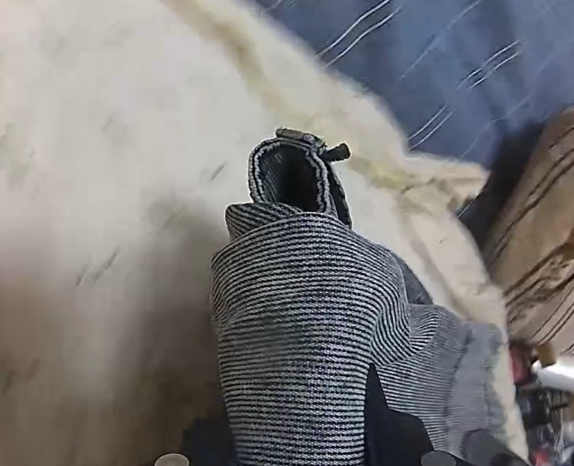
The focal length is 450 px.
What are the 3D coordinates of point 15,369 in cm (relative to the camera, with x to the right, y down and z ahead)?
(-9.4, 4.6, 13.2)

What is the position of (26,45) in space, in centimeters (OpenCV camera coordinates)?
(-13.2, -9.6, 18.9)

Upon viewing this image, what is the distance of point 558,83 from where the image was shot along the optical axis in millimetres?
477

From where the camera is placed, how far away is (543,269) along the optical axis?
53.6 centimetres

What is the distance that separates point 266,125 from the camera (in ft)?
1.099

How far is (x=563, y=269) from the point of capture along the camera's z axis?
1.714ft

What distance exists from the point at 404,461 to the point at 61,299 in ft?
0.450

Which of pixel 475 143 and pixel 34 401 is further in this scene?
pixel 475 143

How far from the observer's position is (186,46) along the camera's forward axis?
0.292 meters

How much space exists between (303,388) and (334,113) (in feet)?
1.171

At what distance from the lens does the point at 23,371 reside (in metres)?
0.134

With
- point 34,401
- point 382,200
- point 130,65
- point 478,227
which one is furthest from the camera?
point 478,227

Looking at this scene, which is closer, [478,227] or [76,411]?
[76,411]

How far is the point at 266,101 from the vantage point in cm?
34.6

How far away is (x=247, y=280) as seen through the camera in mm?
110

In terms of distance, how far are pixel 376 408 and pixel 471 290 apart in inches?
17.87

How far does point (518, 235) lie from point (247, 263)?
0.551m

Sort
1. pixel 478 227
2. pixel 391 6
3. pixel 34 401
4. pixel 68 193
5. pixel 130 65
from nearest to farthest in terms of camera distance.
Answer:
1. pixel 34 401
2. pixel 68 193
3. pixel 130 65
4. pixel 391 6
5. pixel 478 227

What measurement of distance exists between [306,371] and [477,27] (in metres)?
0.437

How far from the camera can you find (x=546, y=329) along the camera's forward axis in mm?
573

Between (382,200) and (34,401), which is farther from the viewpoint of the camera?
(382,200)

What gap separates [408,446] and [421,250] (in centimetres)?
41.4

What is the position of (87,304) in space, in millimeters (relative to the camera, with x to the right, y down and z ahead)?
(-80, 28, 167)
